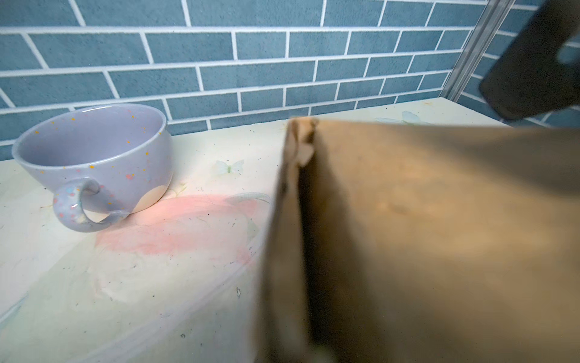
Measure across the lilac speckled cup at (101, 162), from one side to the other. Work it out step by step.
Real size ≈ 12.5 cm
Opposite edges: (76, 110), (127, 215)
Size in the image = √((127 - 76)² + (215 - 110)²) = 117 px
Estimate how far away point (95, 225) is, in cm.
16.1
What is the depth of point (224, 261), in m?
0.194
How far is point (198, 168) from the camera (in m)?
0.289
